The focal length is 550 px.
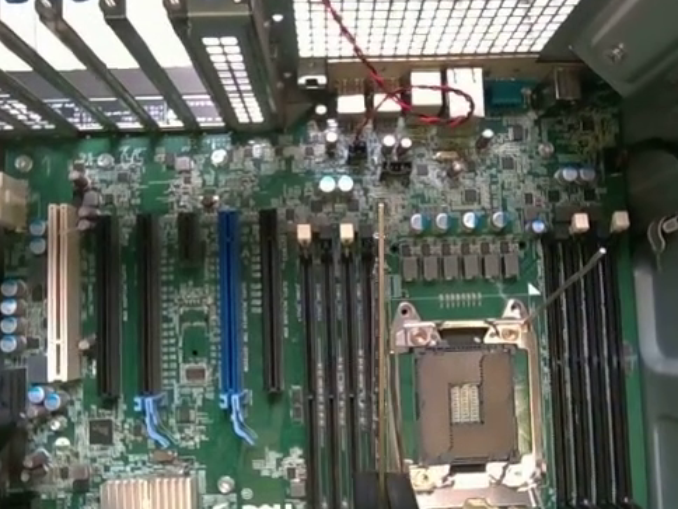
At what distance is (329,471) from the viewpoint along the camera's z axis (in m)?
0.268

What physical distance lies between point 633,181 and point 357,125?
146 millimetres

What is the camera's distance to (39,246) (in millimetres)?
275

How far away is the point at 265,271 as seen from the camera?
0.905 ft

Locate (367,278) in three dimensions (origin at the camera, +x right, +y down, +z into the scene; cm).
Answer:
(1.5, 1.2, 28.0)

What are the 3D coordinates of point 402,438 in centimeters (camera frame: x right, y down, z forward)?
(3.2, 9.2, 27.3)

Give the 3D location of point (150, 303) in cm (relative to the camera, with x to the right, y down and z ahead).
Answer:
(-9.4, 2.5, 27.5)

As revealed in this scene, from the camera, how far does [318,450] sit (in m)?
0.269

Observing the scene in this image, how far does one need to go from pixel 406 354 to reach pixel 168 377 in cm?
12.1

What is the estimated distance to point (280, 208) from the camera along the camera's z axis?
0.944 ft

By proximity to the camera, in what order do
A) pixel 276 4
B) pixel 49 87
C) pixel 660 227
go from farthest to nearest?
1. pixel 660 227
2. pixel 49 87
3. pixel 276 4

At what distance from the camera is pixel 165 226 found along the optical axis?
28.5 centimetres

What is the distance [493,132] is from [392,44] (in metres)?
0.080

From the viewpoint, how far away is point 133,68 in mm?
220

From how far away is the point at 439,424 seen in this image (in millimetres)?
274

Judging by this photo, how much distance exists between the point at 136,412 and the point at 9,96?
157 millimetres

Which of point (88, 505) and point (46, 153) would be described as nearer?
point (88, 505)

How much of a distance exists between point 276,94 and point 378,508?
0.201 metres

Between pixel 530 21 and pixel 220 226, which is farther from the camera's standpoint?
pixel 220 226

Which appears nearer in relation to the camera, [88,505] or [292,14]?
[292,14]

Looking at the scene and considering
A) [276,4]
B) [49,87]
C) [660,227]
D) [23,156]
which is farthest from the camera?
[23,156]

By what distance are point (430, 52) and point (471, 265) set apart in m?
0.104

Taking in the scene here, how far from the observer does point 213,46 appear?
202 millimetres
